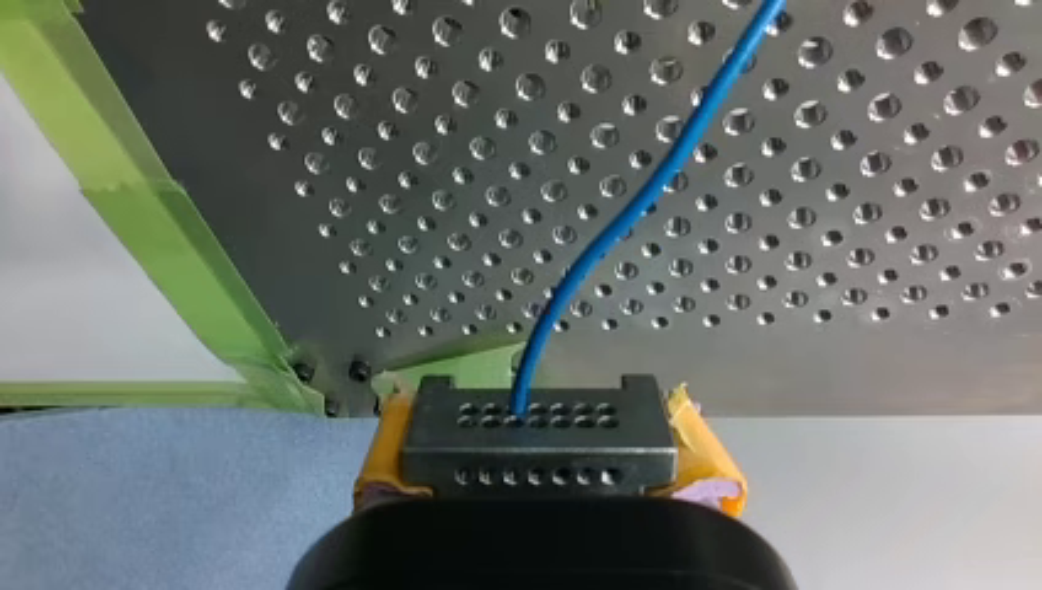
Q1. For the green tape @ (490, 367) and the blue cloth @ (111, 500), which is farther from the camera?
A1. The blue cloth.

